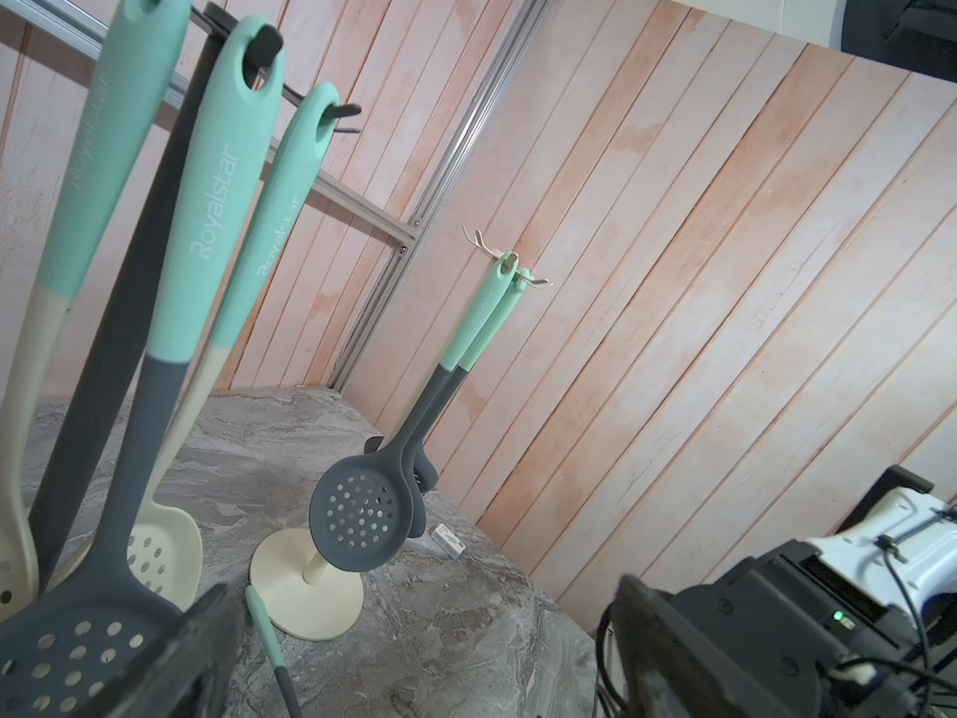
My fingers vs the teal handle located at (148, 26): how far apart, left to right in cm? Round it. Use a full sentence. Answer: The off-center distance of the teal handle located at (148, 26) from the gripper centerline is 8 cm left.
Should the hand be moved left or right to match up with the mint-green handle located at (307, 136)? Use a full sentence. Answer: Compared with the jaws, the mint-green handle located at (307, 136) is off to the left.
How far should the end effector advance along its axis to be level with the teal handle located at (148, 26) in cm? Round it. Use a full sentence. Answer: The forward distance from the fingertips along the gripper's pointing direction to the teal handle located at (148, 26) is 9 cm.
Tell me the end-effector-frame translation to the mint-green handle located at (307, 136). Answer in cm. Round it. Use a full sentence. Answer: The hand-frame displacement from the fingertips to the mint-green handle located at (307, 136) is 4 cm left, 9 cm up and 11 cm forward.
